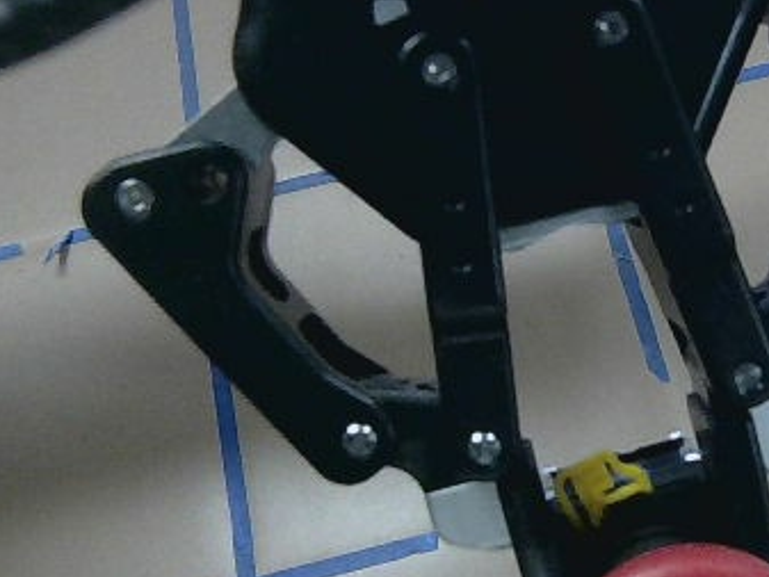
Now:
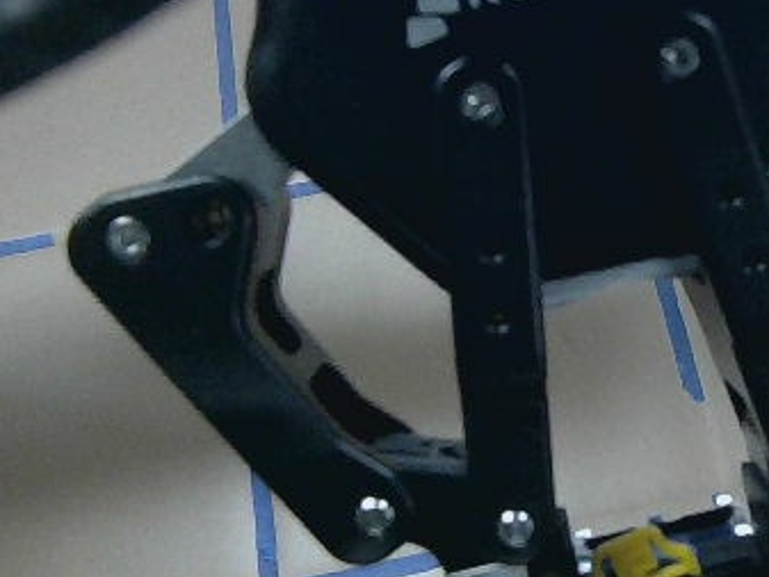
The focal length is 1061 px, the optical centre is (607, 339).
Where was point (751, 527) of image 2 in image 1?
moved
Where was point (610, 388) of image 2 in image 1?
[577, 373]
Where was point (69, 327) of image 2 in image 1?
[39, 335]
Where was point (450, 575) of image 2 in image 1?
moved
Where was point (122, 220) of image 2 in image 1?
moved
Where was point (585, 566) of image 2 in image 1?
moved
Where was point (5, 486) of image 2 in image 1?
out of view
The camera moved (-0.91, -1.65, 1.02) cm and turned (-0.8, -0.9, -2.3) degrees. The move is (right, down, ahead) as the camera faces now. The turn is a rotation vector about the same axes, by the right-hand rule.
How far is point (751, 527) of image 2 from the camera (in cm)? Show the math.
Same point in image 1: it moved, so can't triangulate
Depth ~ 16.7 cm
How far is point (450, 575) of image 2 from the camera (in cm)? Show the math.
Same point in image 1: it moved, so can't triangulate
Depth ~ 15.6 cm
